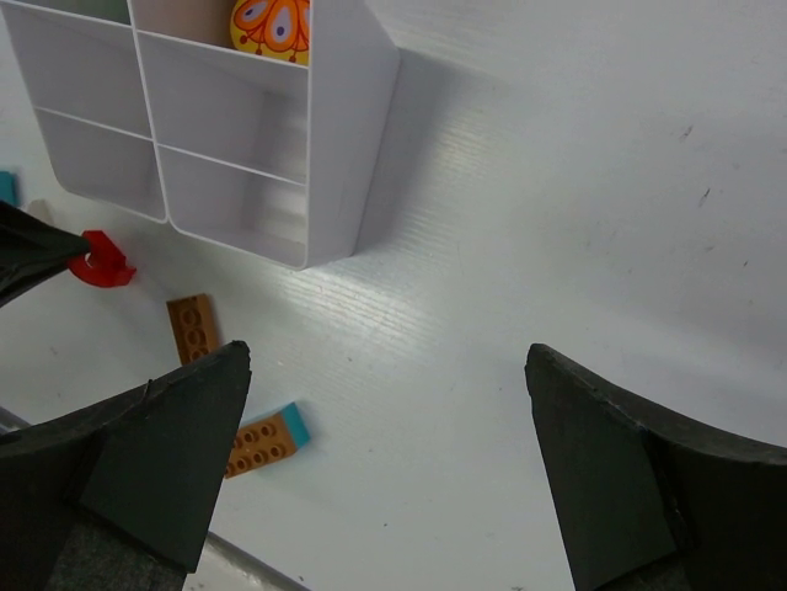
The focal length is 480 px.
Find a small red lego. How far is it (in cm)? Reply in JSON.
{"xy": [101, 261], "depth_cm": 38.3}
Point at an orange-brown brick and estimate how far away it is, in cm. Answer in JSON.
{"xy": [193, 328], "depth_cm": 37.4}
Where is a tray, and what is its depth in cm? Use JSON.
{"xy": [351, 148], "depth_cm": 27.1}
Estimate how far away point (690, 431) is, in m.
0.08
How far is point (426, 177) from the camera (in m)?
0.31
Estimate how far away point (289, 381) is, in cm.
36.2
